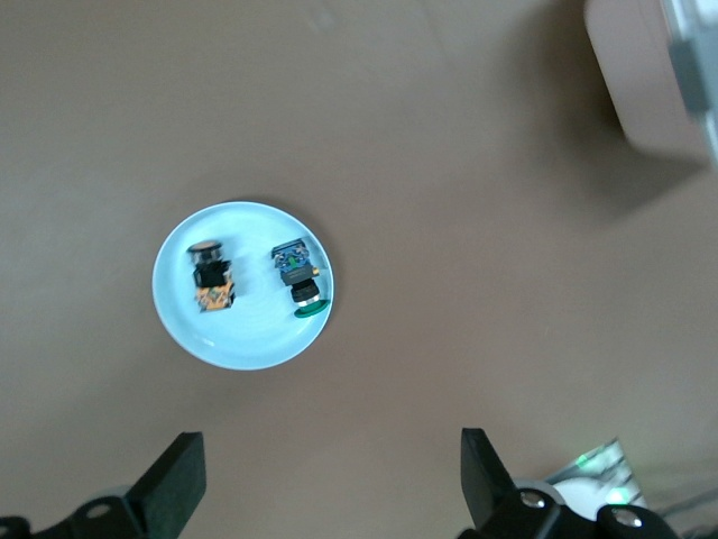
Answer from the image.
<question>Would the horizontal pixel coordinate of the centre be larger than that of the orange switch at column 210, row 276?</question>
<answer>yes</answer>
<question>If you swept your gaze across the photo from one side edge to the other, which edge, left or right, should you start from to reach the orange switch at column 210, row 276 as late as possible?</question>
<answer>right</answer>
